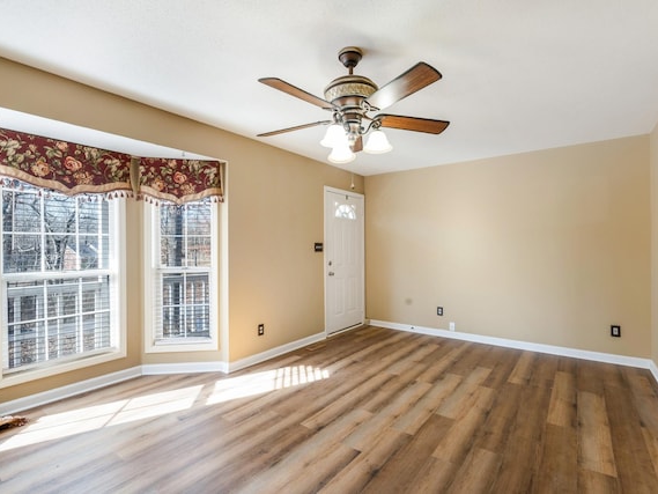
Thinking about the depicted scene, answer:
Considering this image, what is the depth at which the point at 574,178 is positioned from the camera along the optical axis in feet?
12.1

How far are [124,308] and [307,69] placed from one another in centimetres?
277

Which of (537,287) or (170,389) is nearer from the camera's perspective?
(170,389)

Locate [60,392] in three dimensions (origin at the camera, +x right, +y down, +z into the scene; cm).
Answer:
(-226, 123, 293)

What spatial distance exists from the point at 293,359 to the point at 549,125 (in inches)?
142

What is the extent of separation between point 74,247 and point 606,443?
4.40m

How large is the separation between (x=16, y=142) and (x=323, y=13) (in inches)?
97.7

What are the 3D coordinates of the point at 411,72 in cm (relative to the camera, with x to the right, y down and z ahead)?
(38, -80, 152)

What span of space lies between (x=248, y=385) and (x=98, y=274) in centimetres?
173

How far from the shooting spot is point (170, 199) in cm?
337

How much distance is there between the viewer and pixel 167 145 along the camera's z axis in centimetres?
304

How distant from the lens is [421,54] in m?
2.01

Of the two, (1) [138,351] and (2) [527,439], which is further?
(1) [138,351]

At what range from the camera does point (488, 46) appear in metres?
1.92

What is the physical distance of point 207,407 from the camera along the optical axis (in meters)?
2.72

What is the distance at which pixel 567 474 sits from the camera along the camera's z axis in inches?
71.4

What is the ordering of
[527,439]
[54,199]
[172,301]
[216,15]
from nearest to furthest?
[216,15] → [527,439] → [54,199] → [172,301]

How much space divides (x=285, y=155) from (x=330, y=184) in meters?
0.91

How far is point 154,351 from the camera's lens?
3465 millimetres

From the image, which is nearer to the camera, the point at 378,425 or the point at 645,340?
the point at 378,425

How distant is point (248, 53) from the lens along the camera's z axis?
2.05 meters

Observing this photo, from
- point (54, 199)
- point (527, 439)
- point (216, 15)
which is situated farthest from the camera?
point (54, 199)

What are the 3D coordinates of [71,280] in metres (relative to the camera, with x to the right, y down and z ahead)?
(-2.28, 0.30, 3.08)
